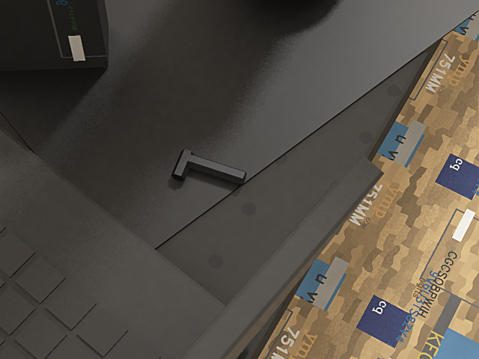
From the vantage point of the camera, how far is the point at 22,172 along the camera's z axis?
19.52 inches

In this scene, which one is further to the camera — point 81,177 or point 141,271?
point 81,177

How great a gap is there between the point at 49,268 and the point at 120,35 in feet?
0.446

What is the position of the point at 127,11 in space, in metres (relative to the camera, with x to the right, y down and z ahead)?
(-0.058, -0.088, 0.549)

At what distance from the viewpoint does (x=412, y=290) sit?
4.116ft

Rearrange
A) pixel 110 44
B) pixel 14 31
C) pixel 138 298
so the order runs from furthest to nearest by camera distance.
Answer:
pixel 110 44, pixel 14 31, pixel 138 298

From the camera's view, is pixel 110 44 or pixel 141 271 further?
pixel 110 44

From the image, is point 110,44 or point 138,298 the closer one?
point 138,298

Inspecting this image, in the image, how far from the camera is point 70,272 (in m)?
0.474

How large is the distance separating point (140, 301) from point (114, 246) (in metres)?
0.029

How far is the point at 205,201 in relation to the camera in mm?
502

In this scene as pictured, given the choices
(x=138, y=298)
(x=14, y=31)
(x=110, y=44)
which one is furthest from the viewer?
(x=110, y=44)

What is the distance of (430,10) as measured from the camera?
0.553 metres

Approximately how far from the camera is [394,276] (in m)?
1.262

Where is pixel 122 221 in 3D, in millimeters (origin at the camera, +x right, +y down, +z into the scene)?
(-55, 20, 497)

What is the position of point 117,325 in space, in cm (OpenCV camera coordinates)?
(-5.3, 6.4, 46.3)

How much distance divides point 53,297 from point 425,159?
923mm

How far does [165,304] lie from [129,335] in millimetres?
21

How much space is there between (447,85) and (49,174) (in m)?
0.964

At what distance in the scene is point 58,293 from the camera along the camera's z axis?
1.538ft

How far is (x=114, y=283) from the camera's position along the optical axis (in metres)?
0.472

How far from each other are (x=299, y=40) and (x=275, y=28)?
0.014 m

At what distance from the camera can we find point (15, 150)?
19.72 inches
